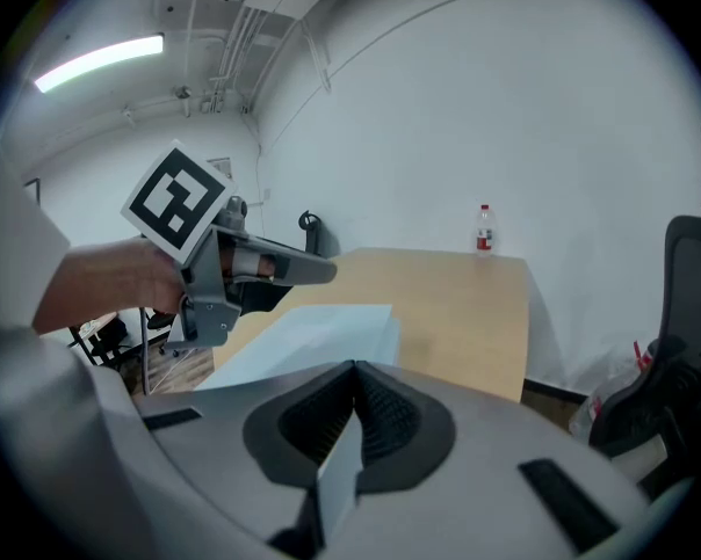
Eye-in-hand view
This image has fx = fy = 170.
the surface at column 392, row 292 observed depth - 0.53 m
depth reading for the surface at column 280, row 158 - 1.77 m
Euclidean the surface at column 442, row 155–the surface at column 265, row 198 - 2.55 m
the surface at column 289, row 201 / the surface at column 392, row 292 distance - 1.85 m
